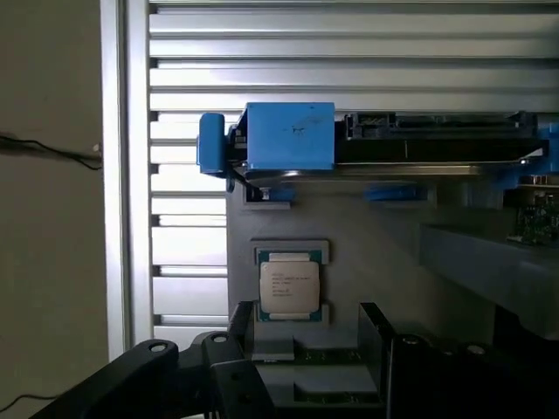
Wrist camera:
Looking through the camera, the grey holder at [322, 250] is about 24.4 cm away.
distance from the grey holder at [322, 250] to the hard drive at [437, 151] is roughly 14.8 cm
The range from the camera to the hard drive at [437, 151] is 10.5 cm.
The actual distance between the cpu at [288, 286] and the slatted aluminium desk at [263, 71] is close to 15.9 cm.
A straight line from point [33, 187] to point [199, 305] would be 112.0 cm long.
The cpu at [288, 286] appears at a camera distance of 24.2 cm.
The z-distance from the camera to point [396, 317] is 25.7 cm.
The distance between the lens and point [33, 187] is 109.9 cm.
